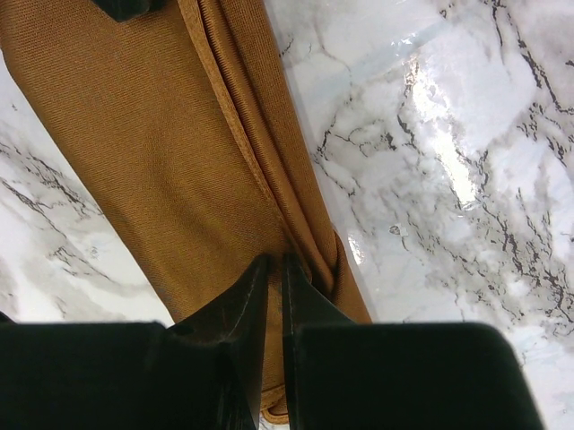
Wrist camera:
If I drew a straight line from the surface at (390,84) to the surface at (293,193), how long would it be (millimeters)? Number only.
49
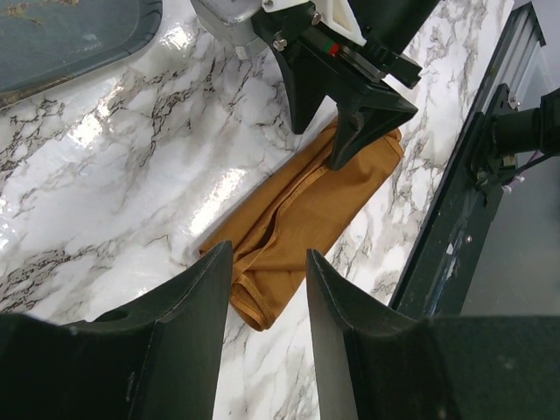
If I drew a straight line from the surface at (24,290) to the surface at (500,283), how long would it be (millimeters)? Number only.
619
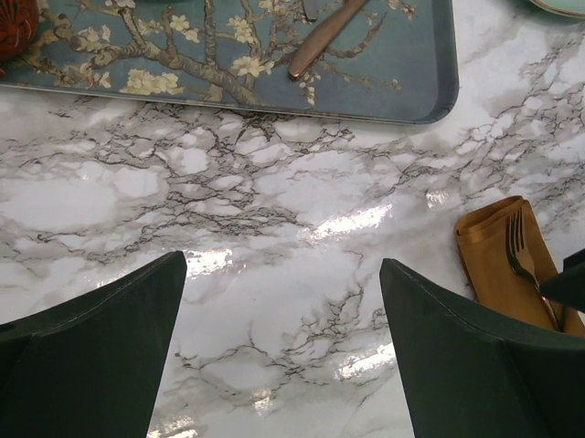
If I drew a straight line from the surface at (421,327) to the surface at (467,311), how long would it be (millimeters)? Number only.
17
